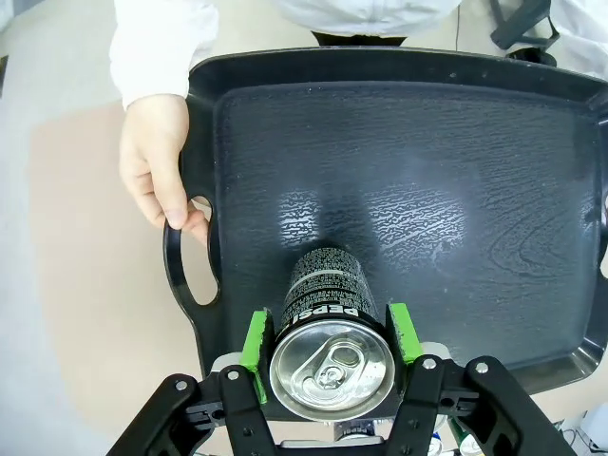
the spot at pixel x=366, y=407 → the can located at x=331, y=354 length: 2.8 centimeters
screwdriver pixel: not visible
